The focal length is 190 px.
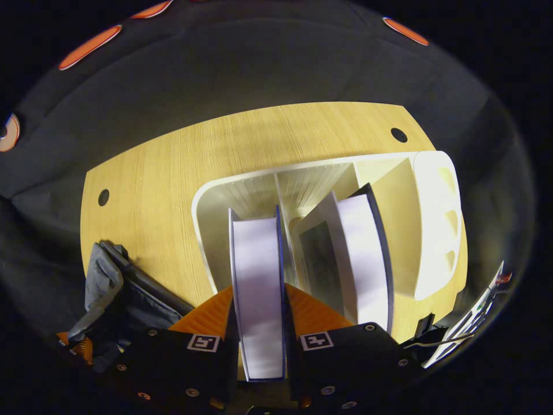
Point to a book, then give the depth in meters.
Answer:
[258, 288], 0.118 meters

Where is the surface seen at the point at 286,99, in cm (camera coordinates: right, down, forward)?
(3.4, -31.1, 39.4)

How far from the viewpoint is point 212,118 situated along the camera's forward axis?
41.3 cm

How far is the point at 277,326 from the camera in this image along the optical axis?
0.107 m

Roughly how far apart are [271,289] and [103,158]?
25.94 inches

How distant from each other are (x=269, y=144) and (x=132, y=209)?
0.395 metres

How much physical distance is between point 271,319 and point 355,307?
0.061 meters

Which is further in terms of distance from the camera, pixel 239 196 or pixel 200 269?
pixel 200 269

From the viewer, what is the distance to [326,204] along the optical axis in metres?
0.141

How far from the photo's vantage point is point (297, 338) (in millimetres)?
68

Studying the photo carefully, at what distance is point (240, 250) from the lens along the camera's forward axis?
12.7 cm

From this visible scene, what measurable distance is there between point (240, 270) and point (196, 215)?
0.087 meters

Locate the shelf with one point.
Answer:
(432, 219)

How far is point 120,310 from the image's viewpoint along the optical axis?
233mm

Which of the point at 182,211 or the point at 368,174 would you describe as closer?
the point at 368,174

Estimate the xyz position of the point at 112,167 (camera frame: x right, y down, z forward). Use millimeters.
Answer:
(-514, -153, 399)

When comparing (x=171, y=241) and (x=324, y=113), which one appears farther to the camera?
(x=324, y=113)

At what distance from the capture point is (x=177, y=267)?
1.118 feet

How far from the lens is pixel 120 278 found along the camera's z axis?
0.269 metres
